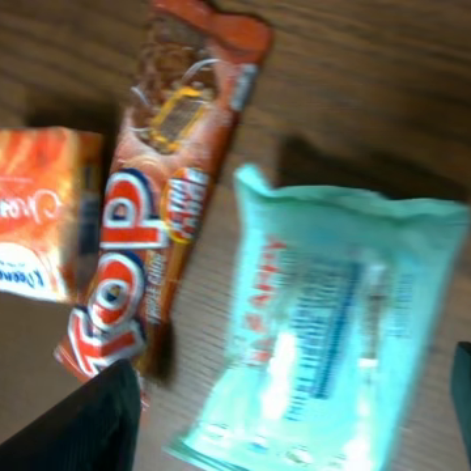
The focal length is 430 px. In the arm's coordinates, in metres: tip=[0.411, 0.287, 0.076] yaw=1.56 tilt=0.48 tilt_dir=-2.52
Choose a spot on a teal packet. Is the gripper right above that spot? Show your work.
Teal packet: pixel (325, 347)
Where the gripper would land: (323, 334)
Offset right in the image: about 0.000 m
Offset up in the image: about -0.004 m
Image right, in the arm's axes = (cos(yaw), sin(yaw)) = (cos(1.56), sin(1.56)) = (0.011, 1.000)
Image up, in the arm's axes = (-sin(yaw), cos(yaw)) = (-1.000, 0.011)
Move = offset right * image right + offset up * image up = 0.000 * (0.011, 1.000) + (-0.004) * (-1.000, 0.011) = (0.004, 0.000) m
New position = tip + move = (0.411, 0.287) + (0.004, 0.000) = (0.415, 0.287) m
Length of the move = sqrt(0.004^2 + 0.000^2) = 0.004 m
Lined up (within 0.02 m)? 0.004 < 0.02, so yes
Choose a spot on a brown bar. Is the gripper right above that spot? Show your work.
Brown bar: pixel (164, 196)
Where the gripper would land: (323, 334)
Offset right in the image: about -0.068 m
Offset up in the image: about 0.046 m
Image right, in the arm's axes = (cos(yaw), sin(yaw)) = (cos(1.56), sin(1.56)) = (0.011, 1.000)
Image up, in the arm's axes = (-sin(yaw), cos(yaw)) = (-1.000, 0.011)
Move = offset right * image right + offset up * image up = -0.068 * (0.011, 1.000) + 0.046 * (-1.000, 0.011) = (-0.047, -0.067) m
New position = tip + move = (0.411, 0.287) + (-0.047, -0.067) = (0.364, 0.220) m
Length of the move = sqrt((-0.047)^2 + (-0.067)^2) = 0.082 m
Lined up (within 0.02 m)? 0.082 >= 0.02, so no
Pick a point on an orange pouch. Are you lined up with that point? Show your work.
Orange pouch: pixel (22, 208)
Where the gripper would land: (323, 334)
Offset right in the image: about -0.125 m
Offset up in the image: about 0.042 m
Image right, in the arm's axes = (cos(yaw), sin(yaw)) = (cos(1.56), sin(1.56)) = (0.011, 1.000)
Image up, in the arm's axes = (-sin(yaw), cos(yaw)) = (-1.000, 0.011)
Move = offset right * image right + offset up * image up = -0.125 * (0.011, 1.000) + 0.042 * (-1.000, 0.011) = (-0.043, -0.125) m
New position = tip + move = (0.411, 0.287) + (-0.043, -0.125) = (0.368, 0.162) m
Length of the move = sqrt((-0.043)^2 + (-0.125)^2) = 0.132 m
Lined up (within 0.02 m)? 0.132 >= 0.02, so no
